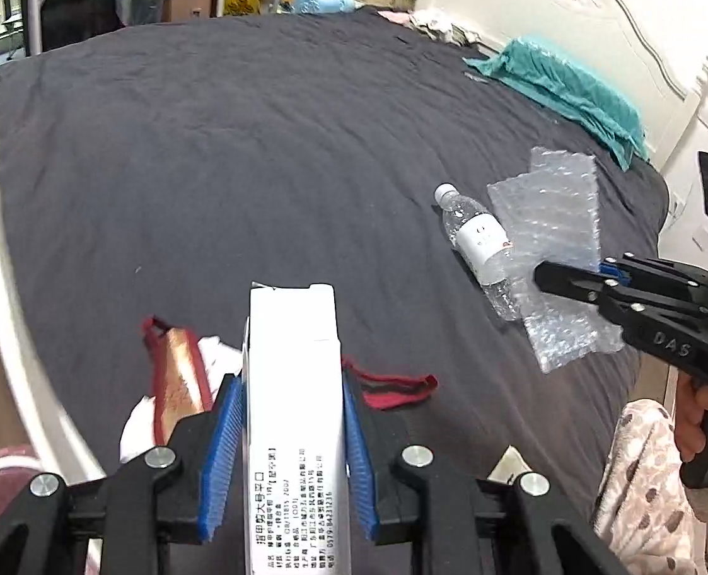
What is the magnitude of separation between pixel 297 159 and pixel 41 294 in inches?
14.79

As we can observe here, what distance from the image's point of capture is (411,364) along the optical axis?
1.145 ft

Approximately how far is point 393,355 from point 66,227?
0.35 meters

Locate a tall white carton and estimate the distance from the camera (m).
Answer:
[296,437], 0.100 m

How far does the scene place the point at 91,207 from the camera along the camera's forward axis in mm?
353

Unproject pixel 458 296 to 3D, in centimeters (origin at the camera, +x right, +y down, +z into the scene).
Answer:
(11.7, 1.0, 42.3)

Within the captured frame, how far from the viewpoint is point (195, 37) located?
819 millimetres

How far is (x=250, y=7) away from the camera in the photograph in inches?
69.63

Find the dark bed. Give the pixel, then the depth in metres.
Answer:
(268, 154), 0.508 metres

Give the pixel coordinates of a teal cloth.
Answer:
[570, 91]

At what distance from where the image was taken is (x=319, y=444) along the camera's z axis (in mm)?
100

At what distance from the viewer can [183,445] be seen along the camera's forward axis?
0.08 metres

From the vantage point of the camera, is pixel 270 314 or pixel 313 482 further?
pixel 270 314

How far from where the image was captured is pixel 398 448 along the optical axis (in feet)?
0.28

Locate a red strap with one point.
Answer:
(391, 384)

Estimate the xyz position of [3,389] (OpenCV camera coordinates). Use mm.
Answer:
(-291, 88, 218)

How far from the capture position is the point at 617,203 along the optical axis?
0.82 meters

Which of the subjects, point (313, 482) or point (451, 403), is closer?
point (313, 482)

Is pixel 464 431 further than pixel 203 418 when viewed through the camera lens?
Yes

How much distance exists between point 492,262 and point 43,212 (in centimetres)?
49.4

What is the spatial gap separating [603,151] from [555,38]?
0.73 m
